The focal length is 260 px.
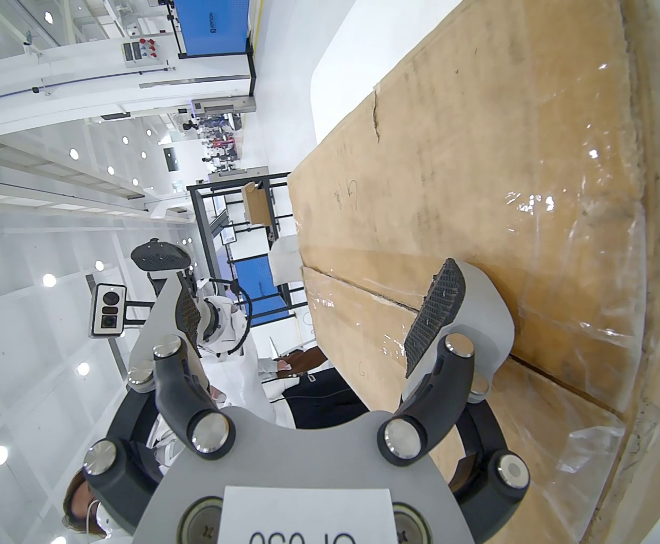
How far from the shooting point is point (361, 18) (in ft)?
1.097

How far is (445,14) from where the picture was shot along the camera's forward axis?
0.221 m

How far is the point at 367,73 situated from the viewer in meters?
0.365

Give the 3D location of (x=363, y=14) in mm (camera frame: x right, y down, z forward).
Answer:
(49, -371, 328)

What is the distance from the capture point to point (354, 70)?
39.4 centimetres

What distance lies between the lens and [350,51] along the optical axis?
38.6 cm

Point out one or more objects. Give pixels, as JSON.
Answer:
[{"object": "box", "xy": [466, 150]}]

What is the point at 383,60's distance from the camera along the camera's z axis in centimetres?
32.4

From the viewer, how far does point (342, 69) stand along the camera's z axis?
427 mm

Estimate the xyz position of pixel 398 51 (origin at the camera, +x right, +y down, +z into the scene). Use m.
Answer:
(0.086, -0.277, 0.295)

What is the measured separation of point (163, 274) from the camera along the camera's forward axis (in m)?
0.277
